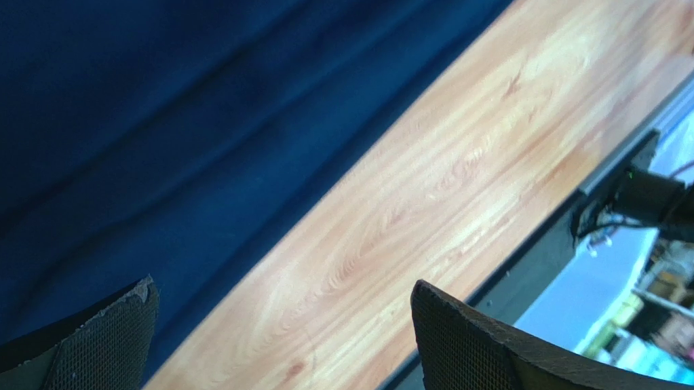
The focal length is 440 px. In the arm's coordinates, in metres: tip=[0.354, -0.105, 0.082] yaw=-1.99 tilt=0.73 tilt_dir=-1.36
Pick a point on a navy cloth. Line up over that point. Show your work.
Navy cloth: pixel (102, 131)
Where the gripper would land: (190, 217)
Offset right in the picture: about -0.032 m
Offset up in the picture: about 0.045 m
Picture right, in the arm's axes = (cos(yaw), sin(yaw)) = (cos(-1.99), sin(-1.99)) = (-0.407, -0.913)
Picture up, in the arm's axes = (-sin(yaw), cos(yaw)) = (0.913, -0.407)
Move = offset right * picture right + offset up * picture up = -0.032 * (-0.407, -0.913) + 0.045 * (0.913, -0.407) = (0.054, 0.011) m
Target = tip + move = (0.354, -0.105) + (0.054, 0.011) = (0.408, -0.094) m
Distance to move = sqrt(0.054^2 + 0.011^2) = 0.055 m
Lined up to begin with (within 0.02 m)? 0.055 >= 0.02, so no
